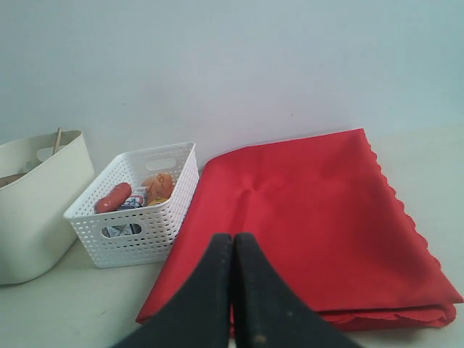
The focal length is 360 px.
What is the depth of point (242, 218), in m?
0.52
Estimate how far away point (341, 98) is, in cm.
67.1
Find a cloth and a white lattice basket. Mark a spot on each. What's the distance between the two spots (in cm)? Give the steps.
Cloth: at (328, 220), depth ≈ 47.6 cm
White lattice basket: at (160, 221), depth ≈ 45.1 cm
Offset across the image ≈ 21.8 cm
Depth offset = 47.6 - 45.1 = 2.5 cm
Distance = √(offset across the image² + depth offset²) = √(21.8² + 2.5²) = 21.9 cm
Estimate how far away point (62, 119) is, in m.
0.69
